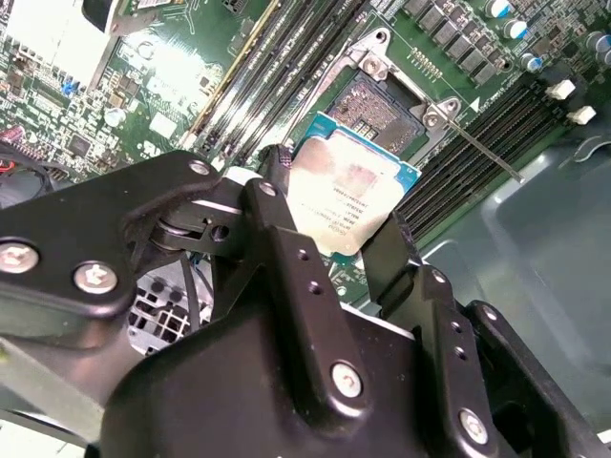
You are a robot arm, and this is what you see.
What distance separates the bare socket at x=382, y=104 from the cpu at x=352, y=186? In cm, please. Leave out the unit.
8.9
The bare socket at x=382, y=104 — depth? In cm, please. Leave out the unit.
21.1
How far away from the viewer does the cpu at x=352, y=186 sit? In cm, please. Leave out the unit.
14.4
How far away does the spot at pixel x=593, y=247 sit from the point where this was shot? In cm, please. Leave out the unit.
17.1
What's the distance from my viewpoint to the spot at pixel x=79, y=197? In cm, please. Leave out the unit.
7.6
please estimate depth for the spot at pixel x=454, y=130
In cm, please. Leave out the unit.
22.0
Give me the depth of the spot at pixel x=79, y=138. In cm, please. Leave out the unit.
23.2
